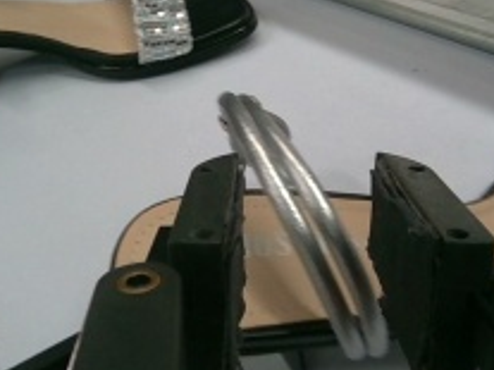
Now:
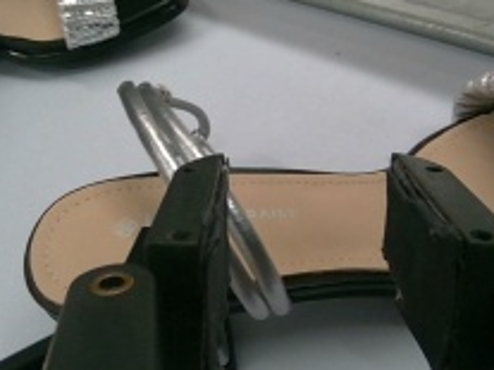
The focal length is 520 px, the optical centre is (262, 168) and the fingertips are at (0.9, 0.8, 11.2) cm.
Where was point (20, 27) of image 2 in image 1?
[91, 38]
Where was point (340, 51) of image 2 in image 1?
[417, 68]
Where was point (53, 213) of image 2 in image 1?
[138, 226]
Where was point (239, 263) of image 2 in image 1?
[340, 294]
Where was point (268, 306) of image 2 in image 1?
[365, 346]
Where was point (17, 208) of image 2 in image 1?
[88, 209]
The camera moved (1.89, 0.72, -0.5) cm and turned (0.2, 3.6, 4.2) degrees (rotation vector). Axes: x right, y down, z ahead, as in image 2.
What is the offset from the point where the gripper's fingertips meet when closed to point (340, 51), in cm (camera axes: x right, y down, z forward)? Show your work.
Same point in image 1: (417, 68)
Lens distortion: small
Without the rotation = (417, 68) rotated by (-0.2, -3.6, -4.2) degrees = (374, 62)
Shift in x = 374 - 340 = 34 px
Pixels from centre = 374 - 262 = 112 px
Depth = (focal length * move right - pixels from centre * move ahead) / shift = (520 * 1.89 - 112 * (-0.5)) / 34 = (982.8 - (-56)) / 34 = 1038.8 / 34 = 30.6 cm
Right of the camera = (x - centre x) * depth / focal length = (340 - 262) * 30.6 / 520 = 4.6 cm
Down from the camera = (y - centre y) * depth / focal length = (51 - 168) * 30.6 / 520 = -6.9 cm
From the fingertips = (right, down, depth) - fingertips = (4.6, -6.9, 30.6) - (0.9, 0.8, 11.2) = (3.7, -7.7, 19.4) cm
Is that point where the fingertips would close? no
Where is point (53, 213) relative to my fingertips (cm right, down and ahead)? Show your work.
Same point in image 1: (138, 226)
Lens distortion: small
Without the rotation = (138, 226) rotated by (-0.2, -3.6, -4.2) degrees = (108, 239)
Shift in x = 108 - 53 = 55 px
Pixels from centre = 108 - 262 = -154 px
Depth = (focal length * move right - pixels from centre * move ahead) / shift = (520 * 1.89 - (-154) * (-0.5)) / 55 = (982.8 - 77) / 55 = 905.8 / 55 = 16.5 cm
Right of the camera = (x - centre x) * depth / focal length = (53 - 262) * 16.5 / 520 = -6.6 cm
Down from the camera = (y - centre y) * depth / focal length = (213 - 168) * 16.5 / 520 = 1.4 cm
From the fingertips = (right, down, depth) - fingertips = (-6.6, 1.4, 16.5) - (0.9, 0.8, 11.2) = (-7.5, 0.6, 5.3) cm
Is that point where the fingertips would close? no
